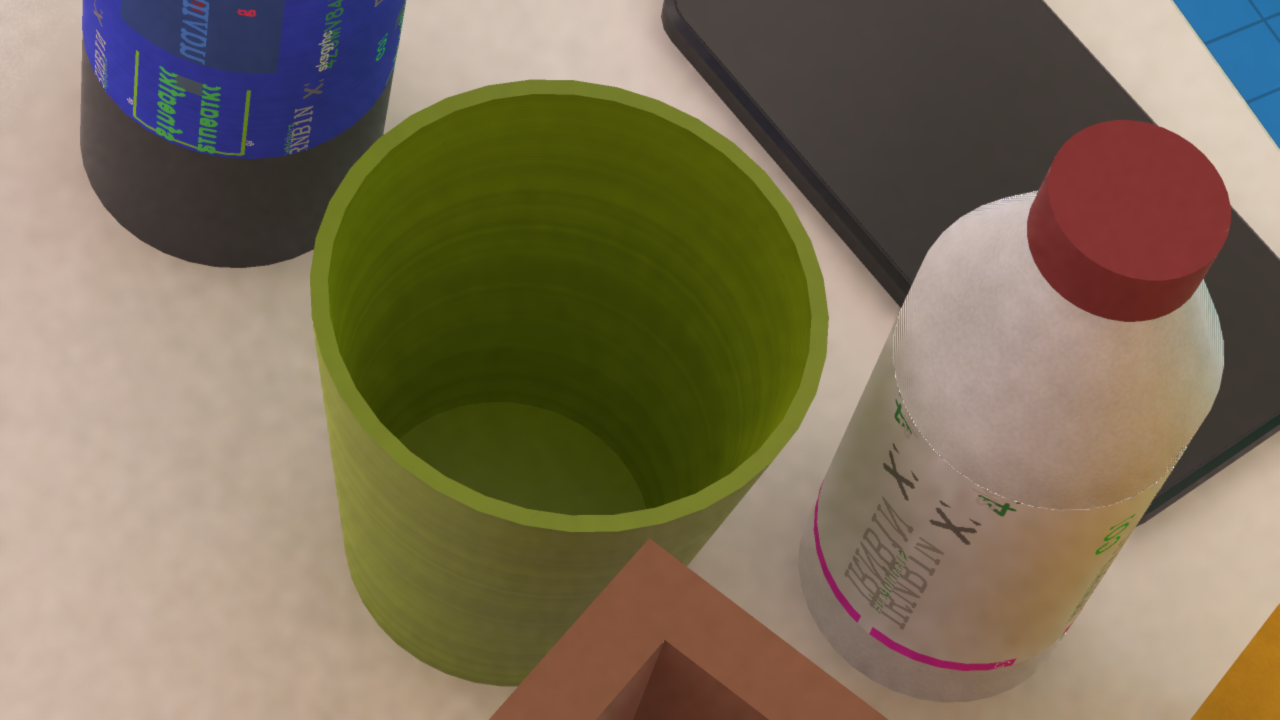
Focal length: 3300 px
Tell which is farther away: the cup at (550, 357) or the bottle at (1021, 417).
The cup
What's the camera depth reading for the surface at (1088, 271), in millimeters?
519 mm
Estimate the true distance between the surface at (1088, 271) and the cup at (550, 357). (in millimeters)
141 mm
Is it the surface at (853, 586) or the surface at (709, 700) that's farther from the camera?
The surface at (853, 586)
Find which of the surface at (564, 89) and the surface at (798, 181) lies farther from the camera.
The surface at (798, 181)
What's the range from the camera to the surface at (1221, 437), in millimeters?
657 mm
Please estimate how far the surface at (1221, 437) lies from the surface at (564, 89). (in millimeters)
167 mm
